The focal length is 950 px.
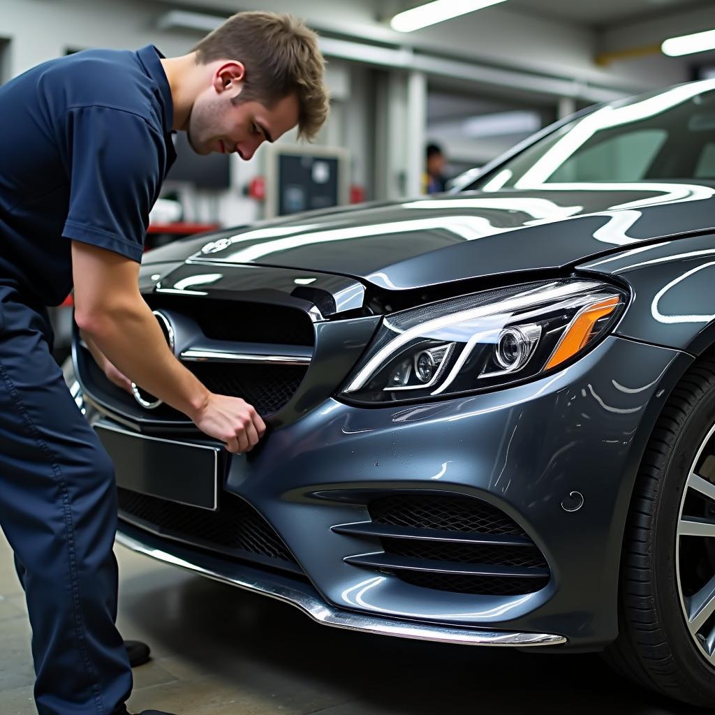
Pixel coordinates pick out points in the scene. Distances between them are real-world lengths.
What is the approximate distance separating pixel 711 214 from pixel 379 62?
7759 millimetres

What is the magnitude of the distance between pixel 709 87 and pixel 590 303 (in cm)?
148

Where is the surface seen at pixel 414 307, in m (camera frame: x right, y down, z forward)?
(0.09, -0.08, 1.46)

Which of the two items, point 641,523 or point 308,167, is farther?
point 308,167

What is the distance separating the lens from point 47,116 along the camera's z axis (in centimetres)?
127

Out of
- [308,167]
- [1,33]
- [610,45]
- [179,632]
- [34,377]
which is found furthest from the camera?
[610,45]

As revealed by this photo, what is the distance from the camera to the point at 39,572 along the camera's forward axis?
50.7 inches

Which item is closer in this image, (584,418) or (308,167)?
(584,418)

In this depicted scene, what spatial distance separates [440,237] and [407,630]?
25.2 inches

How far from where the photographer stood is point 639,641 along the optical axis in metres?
1.41

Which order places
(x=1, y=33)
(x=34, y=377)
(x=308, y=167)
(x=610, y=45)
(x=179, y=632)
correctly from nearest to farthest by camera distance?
(x=34, y=377) < (x=179, y=632) < (x=1, y=33) < (x=308, y=167) < (x=610, y=45)

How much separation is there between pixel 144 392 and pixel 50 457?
433 millimetres

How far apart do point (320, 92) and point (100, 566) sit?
2.49 ft

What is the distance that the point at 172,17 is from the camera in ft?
24.8

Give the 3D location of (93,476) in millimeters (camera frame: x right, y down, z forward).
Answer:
(-365, 165, 1311)

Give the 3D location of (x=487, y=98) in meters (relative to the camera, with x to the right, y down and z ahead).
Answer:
(1.47, -2.92, 10.68)

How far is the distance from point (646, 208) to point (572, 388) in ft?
1.52

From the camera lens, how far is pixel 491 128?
59.6 ft

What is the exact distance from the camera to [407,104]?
31.0ft

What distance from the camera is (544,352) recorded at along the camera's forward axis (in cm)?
137

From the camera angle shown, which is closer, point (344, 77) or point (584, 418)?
point (584, 418)

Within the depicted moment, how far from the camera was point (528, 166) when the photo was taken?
103 inches

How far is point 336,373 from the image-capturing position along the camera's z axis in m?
1.45
